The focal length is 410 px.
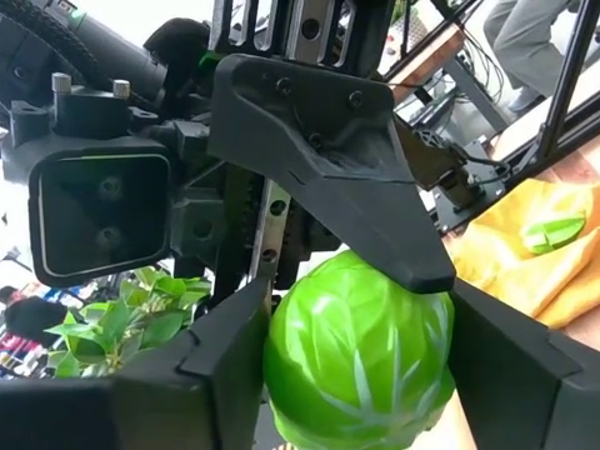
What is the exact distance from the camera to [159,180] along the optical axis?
14.3 cm

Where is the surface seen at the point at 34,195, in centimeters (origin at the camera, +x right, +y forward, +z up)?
(-8.1, 12.8, 0.9)

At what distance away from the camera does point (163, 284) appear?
32.1 cm

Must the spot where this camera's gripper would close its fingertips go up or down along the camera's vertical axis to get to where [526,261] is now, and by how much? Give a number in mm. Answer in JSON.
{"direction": "down", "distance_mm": 29}

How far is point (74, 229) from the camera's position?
136 millimetres

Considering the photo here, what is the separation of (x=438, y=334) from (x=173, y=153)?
0.105 metres

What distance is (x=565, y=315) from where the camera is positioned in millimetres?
442

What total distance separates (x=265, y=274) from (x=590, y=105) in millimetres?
696

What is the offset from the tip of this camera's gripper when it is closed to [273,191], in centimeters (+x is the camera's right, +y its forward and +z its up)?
(-2.6, 3.1, 3.1)

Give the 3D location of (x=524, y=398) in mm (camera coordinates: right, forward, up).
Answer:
(38, 66, -30)

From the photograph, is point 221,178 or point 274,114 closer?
point 274,114

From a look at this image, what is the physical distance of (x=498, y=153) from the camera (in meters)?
0.759

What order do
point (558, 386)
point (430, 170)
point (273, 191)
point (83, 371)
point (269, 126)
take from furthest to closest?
point (430, 170)
point (83, 371)
point (273, 191)
point (269, 126)
point (558, 386)

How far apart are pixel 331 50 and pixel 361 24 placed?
1.3 cm

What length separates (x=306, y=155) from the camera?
10.9 centimetres

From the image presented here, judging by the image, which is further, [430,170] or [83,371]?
[430,170]

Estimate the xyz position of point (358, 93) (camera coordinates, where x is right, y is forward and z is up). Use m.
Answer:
(0.018, 0.125, 0.041)

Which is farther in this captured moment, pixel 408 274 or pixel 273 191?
pixel 273 191

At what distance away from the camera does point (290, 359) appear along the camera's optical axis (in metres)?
0.084

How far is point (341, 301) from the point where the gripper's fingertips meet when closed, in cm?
2.5

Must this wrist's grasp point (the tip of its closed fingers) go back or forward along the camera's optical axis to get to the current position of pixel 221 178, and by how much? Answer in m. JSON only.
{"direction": "forward", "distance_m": 0.034}

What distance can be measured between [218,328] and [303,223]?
78 millimetres

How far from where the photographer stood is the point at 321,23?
130 millimetres

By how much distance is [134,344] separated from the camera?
0.293m

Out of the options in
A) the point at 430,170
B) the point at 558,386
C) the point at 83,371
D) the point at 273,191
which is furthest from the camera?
the point at 430,170

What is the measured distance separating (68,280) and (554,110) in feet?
2.214

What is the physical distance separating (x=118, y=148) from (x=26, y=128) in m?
0.033
